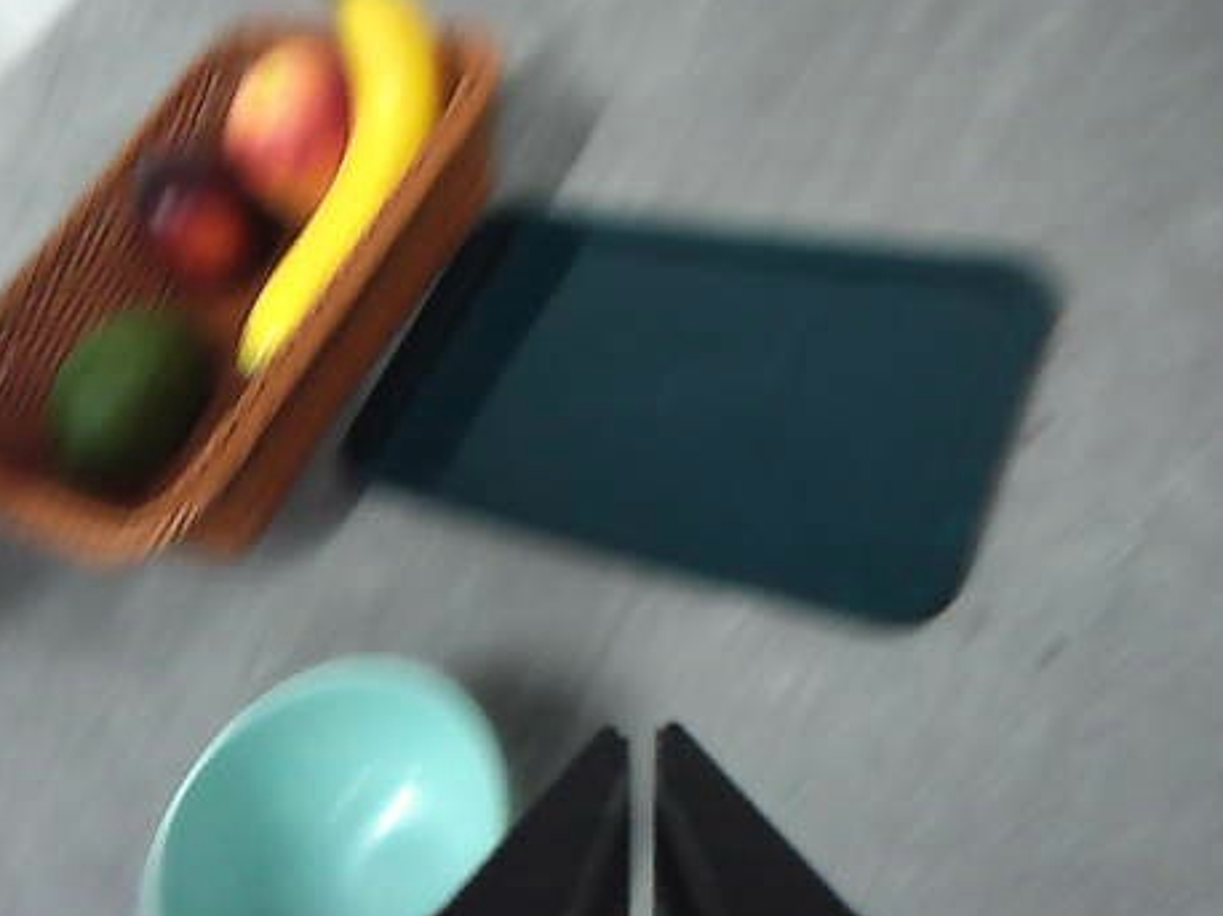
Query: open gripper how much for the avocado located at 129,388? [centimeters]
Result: 8.0 cm, roughly.
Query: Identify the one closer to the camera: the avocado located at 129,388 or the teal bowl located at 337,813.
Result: The closer one is the teal bowl.
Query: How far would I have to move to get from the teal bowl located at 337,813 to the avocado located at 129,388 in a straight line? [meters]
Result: The distance is about 0.221 m.
